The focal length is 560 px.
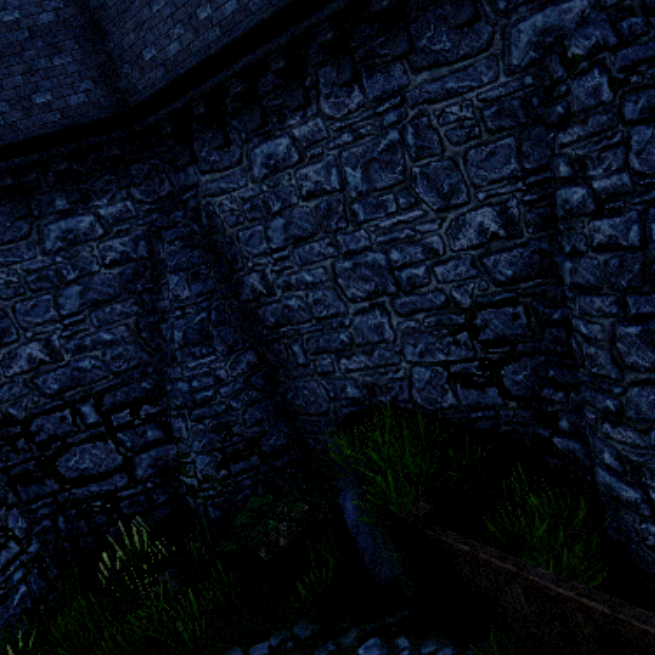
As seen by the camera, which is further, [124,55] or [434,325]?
[124,55]

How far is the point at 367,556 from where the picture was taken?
8.21 metres

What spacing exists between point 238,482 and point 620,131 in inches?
344

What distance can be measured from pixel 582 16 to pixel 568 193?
6.80ft

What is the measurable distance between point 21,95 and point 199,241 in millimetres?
4083

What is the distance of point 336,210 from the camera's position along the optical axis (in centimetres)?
923

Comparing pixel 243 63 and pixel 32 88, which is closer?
pixel 243 63

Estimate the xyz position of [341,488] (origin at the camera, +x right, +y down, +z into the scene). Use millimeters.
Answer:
(262, 2494, 8983)

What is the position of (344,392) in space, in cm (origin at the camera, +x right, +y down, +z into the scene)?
(37, 117, 1053)

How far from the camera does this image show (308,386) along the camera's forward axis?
11082 mm

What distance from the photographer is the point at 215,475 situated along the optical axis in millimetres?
10983

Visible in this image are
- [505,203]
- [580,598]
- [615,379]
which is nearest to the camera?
[580,598]

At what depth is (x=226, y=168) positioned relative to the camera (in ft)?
34.2

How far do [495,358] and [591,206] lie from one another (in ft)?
9.82

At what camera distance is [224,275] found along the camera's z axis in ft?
37.0

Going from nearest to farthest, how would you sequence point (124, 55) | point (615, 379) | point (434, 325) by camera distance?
point (615, 379)
point (434, 325)
point (124, 55)

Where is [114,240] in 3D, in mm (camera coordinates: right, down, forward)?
(-4229, -1804, 11616)

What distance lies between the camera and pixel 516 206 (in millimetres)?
7369

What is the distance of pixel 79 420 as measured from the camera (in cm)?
1211

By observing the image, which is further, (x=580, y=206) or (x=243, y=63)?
(x=243, y=63)

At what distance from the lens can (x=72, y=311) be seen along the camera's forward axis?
463 inches

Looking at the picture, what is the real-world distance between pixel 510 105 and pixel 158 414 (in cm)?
920

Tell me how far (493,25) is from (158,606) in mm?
9670
